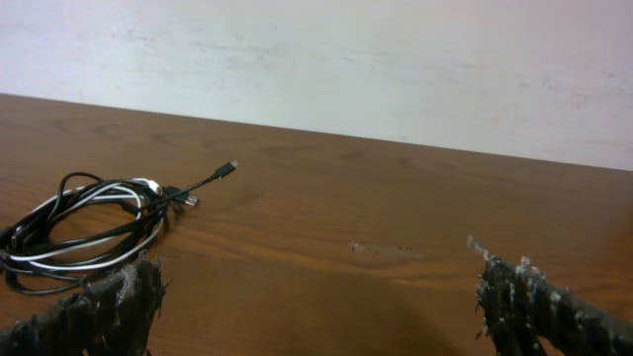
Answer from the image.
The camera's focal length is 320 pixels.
Compare the depth of the surface at <194, 271> and the surface at <204, 213>; which is closer to the camera? surface at <194, 271>
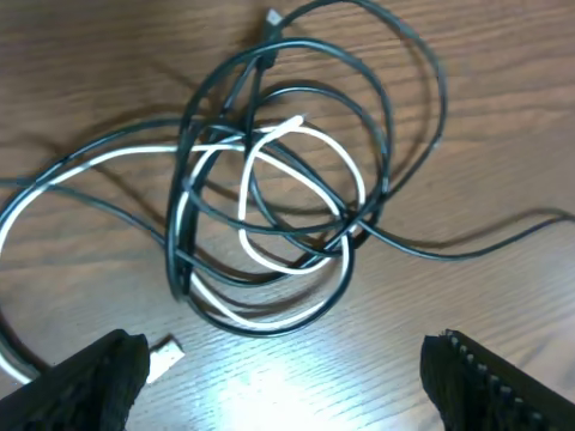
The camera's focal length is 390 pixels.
Compare the depth of the surface at <62, 381> and the surface at <277, 168>; which is closer to the camera? surface at <62, 381>
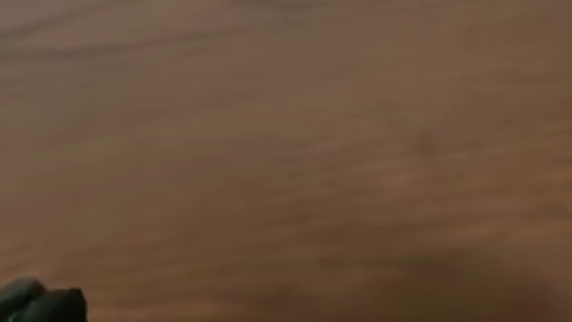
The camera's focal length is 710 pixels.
Compare the depth of the surface at <51, 257> and the surface at <435, 272>; which is closer to the camera? surface at <435, 272>
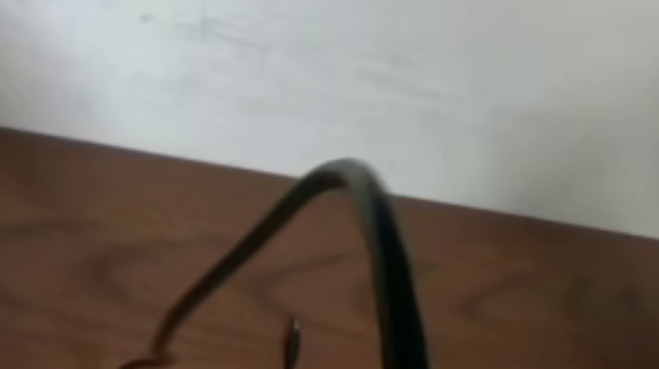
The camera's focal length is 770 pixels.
Compare the depth of the surface at <598, 92> and the surface at <170, 24>; which is closer to the camera? surface at <170, 24>
